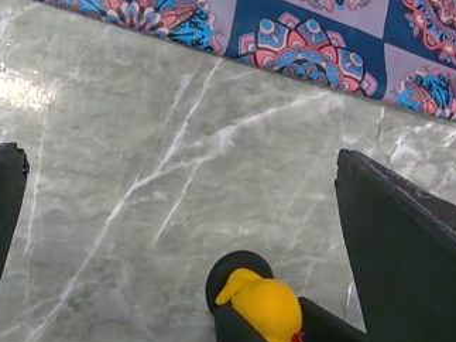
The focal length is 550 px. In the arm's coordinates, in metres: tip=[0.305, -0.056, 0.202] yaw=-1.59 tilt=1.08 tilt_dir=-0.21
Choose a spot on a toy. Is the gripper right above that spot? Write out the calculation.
Toy: at (257, 296)
Where the gripper would land: (84, 171)
Offset right in the image ≈ 0.090 m
Offset up in the image ≈ -0.065 m
Image right, in the arm's axes = (cos(yaw), sin(yaw)) = (cos(-1.59), sin(-1.59)) = (-0.019, -1.000)
Image up, in the arm's axes = (-sin(yaw), cos(yaw)) = (1.000, -0.019)
Move = offset right × image right + offset up × image up = 0.090 × (-0.019, -1.000) + (-0.065) × (1.000, -0.019) = (-0.067, -0.089) m
Goal = tip + move = (0.305, -0.056) + (-0.067, -0.089) = (0.238, -0.145) m
Distance to move = √((-0.067)² + (-0.089)²) = 0.111 m
Lined up (within 0.02 m)? 0.111 ≥ 0.02, so no
